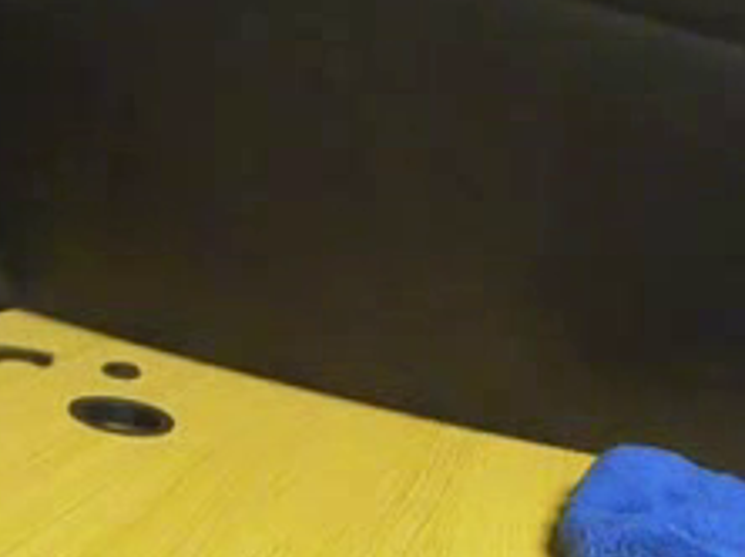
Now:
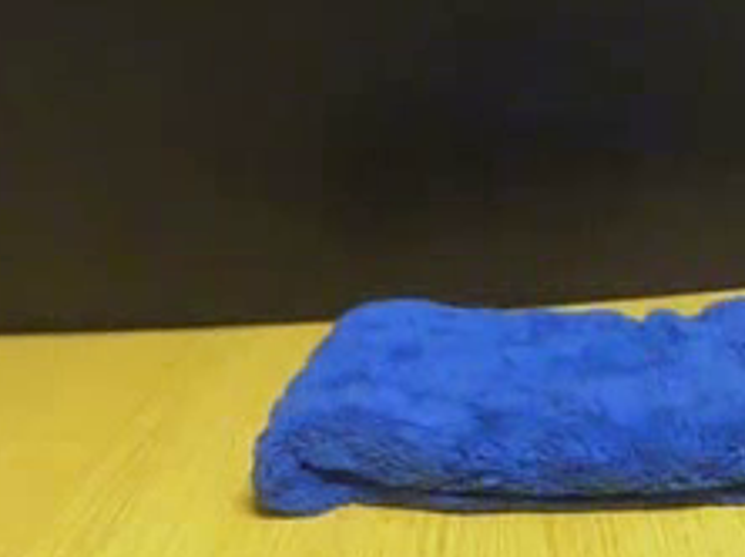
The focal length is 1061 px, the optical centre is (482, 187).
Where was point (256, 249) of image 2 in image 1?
[517, 371]
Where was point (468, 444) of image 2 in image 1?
out of view
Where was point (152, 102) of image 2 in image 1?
[506, 218]
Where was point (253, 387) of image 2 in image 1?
[519, 490]
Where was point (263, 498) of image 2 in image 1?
out of view
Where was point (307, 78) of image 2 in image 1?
[649, 239]
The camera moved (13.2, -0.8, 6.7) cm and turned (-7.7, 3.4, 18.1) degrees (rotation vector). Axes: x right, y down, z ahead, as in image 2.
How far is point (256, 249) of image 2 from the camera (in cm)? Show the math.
In image 1: (517, 371)
Lens distortion: too large to triangulate
Depth ~ 52.7 cm
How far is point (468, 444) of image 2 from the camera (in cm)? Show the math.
In image 1: out of view, so can't triangulate
Depth ~ 33.8 cm
